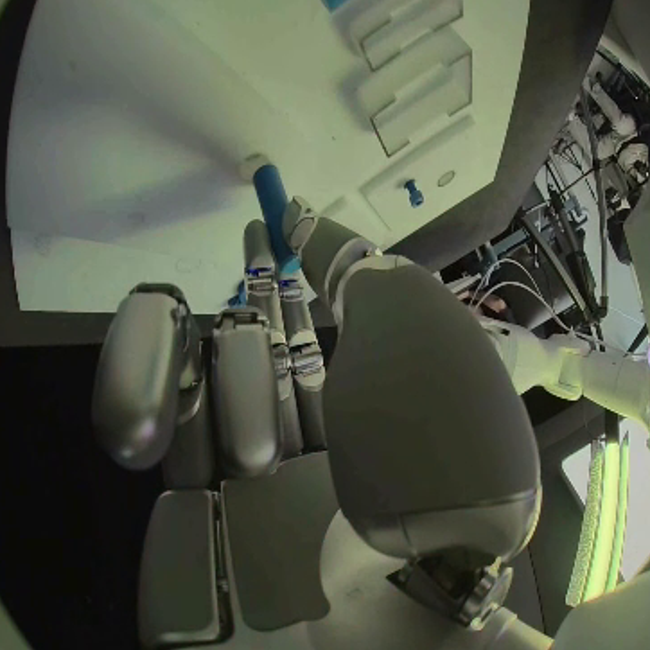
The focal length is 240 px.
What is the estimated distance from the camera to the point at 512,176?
0.928 feet

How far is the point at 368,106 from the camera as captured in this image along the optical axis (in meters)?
0.111

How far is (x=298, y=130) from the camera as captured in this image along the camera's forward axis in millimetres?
126

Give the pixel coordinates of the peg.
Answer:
[272, 212]

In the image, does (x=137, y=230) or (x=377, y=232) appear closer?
(x=137, y=230)

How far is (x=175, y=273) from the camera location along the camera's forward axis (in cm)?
19.7

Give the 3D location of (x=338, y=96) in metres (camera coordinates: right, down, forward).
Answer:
(0.006, -0.104, 0.113)

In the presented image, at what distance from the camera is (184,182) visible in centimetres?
12.4

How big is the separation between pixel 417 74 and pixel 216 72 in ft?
0.330

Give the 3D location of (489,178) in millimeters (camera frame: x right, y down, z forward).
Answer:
(226, -161, 262)

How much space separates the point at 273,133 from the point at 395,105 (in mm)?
72

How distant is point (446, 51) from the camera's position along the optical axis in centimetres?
8.3

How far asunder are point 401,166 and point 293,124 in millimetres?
106

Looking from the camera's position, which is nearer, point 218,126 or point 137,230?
point 218,126

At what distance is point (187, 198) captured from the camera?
136mm

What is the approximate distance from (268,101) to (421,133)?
124 millimetres

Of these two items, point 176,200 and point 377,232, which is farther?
point 377,232

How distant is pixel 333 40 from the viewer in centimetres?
8.3
